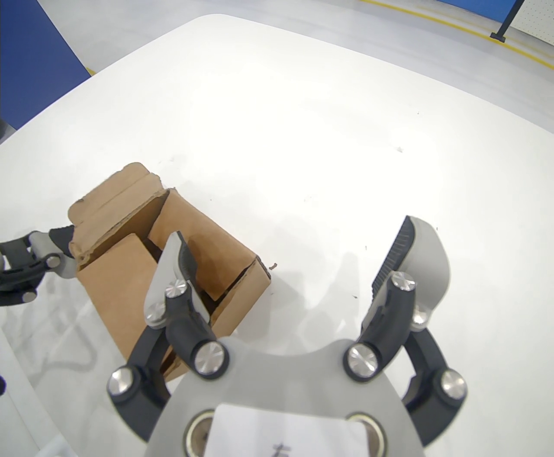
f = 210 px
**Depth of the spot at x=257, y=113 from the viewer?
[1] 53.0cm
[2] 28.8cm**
[2]

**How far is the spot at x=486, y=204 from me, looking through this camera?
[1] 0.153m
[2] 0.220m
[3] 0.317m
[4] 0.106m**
[2]

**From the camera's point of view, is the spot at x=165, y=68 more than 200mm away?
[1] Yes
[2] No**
[1]

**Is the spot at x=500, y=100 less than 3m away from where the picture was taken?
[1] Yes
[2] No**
[1]

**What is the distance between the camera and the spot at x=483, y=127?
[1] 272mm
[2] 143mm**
[1]

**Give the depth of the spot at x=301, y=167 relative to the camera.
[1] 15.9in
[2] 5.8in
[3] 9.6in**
[3]

